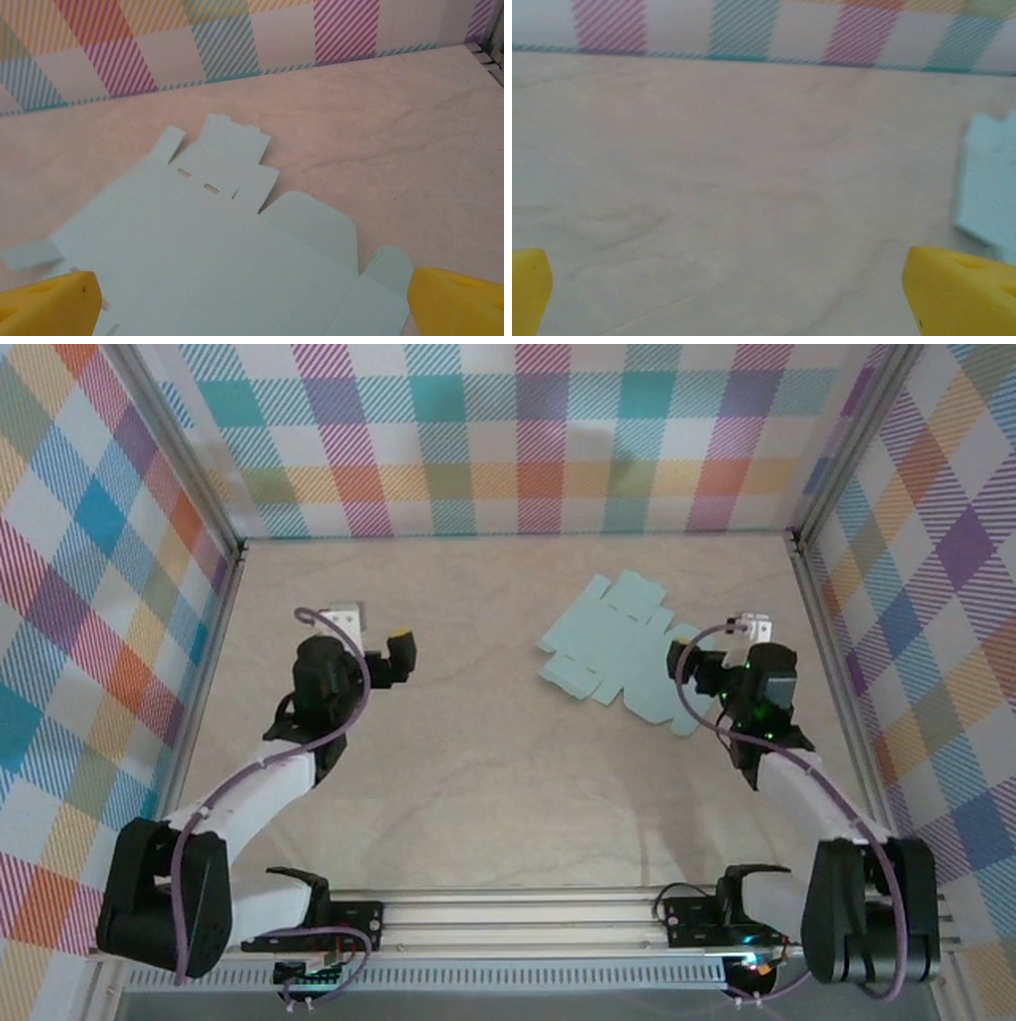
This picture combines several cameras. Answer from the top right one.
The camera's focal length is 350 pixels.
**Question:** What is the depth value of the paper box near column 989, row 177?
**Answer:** 0.390 meters from the camera.

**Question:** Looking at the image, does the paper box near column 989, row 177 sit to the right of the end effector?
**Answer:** yes

